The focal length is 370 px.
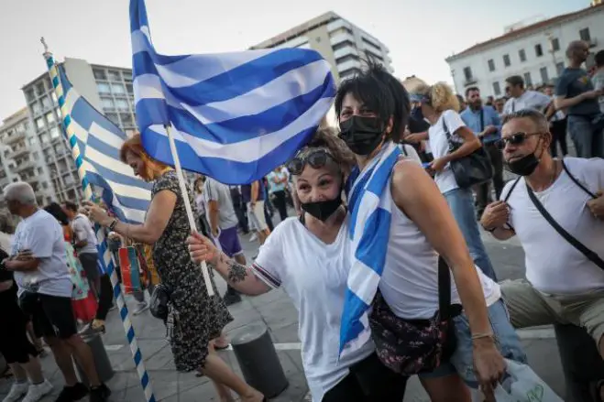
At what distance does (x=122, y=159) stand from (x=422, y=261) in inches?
86.6

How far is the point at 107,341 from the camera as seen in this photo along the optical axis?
567 cm

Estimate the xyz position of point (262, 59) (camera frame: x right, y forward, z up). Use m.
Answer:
(-0.24, 2.27, 0.88)

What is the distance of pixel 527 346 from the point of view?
275cm

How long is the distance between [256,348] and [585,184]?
8.08ft

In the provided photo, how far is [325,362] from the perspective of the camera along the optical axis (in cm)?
167

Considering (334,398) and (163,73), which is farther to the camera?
(163,73)

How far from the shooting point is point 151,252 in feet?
9.46

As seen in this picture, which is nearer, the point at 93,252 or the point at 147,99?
the point at 147,99

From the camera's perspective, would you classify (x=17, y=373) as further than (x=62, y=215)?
No

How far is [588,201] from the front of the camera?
1826mm

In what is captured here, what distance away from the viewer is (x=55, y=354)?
12.7 feet

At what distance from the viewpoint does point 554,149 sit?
8258mm

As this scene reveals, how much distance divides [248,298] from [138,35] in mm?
4324

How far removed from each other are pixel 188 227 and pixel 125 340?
3.78m

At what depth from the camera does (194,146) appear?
2.17 metres

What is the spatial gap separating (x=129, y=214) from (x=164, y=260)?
58 cm

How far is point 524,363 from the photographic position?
1.44 meters

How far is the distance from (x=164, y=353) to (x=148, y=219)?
2852mm

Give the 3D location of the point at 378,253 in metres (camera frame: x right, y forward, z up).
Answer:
(0.28, 1.35, -0.19)

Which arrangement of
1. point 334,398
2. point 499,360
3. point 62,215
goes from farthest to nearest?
point 62,215
point 334,398
point 499,360

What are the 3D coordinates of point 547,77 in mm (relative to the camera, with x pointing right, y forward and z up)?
(40209, 60156, 20255)

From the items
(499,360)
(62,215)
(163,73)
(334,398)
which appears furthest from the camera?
(62,215)
